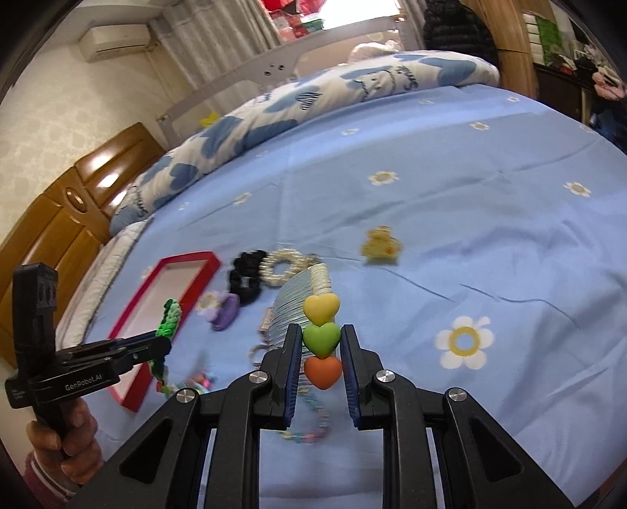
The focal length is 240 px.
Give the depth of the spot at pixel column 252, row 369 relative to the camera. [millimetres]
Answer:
229 millimetres.
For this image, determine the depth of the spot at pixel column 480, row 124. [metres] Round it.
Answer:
0.48 metres.
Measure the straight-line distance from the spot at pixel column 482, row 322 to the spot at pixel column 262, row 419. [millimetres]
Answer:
199 millimetres.
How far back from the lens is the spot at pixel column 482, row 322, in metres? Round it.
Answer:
0.18 metres.
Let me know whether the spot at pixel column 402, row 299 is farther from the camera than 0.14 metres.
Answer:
Yes.
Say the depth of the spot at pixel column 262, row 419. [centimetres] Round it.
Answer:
6 centimetres.
